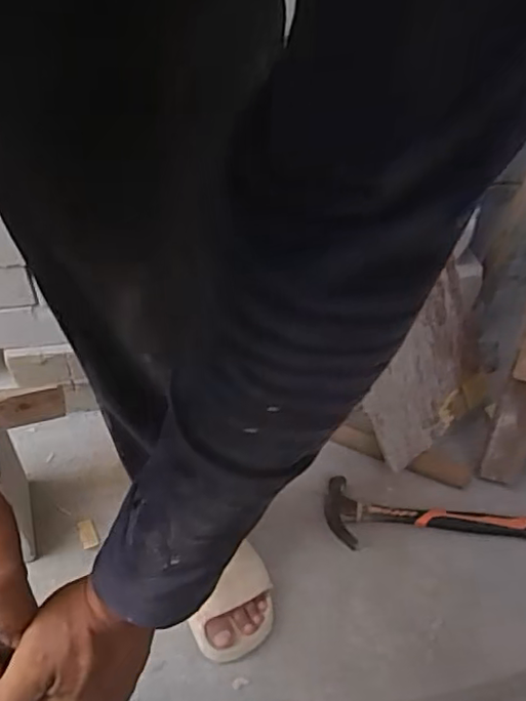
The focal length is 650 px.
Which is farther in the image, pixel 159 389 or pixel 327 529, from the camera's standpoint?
pixel 327 529

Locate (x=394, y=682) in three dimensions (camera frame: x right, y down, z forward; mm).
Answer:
(185, 464, 832)

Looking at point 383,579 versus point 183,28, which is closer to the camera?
point 183,28

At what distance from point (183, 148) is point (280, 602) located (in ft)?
2.101

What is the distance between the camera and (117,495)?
108.4cm

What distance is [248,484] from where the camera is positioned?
1.053ft

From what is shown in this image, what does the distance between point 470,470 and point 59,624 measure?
0.889 m

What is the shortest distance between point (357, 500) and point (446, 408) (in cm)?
22.5

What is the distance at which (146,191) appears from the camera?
50.3cm

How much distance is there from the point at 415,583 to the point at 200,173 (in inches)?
27.43

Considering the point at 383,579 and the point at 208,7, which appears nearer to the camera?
the point at 208,7

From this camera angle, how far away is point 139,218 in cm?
50.7

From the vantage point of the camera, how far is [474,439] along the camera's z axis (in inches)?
45.19

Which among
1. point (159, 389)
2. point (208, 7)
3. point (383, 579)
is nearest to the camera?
point (208, 7)

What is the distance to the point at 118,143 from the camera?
19.94 inches

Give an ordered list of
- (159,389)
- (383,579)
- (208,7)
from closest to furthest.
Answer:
(208,7) → (159,389) → (383,579)

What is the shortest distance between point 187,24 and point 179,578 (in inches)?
14.34

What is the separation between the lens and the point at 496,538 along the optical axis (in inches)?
39.15

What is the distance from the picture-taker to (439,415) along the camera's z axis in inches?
43.57

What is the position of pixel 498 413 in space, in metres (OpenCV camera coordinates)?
(0.373, 0.111, 1.054)

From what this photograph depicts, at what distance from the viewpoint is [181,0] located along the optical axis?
488 millimetres

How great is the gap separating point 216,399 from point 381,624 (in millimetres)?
702

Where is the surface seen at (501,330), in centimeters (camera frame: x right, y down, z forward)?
(44.0, -2.0, 126.6)
